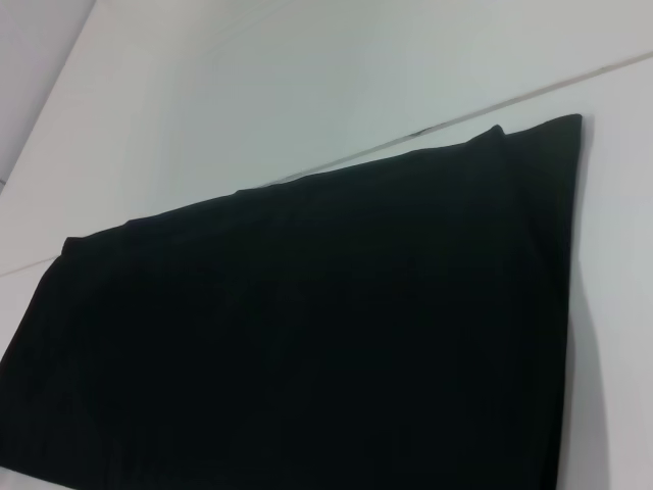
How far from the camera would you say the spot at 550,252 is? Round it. 31 cm.
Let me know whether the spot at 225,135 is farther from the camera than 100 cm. No.
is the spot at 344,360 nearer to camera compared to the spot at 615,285 No.
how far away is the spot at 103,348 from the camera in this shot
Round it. 51 cm.
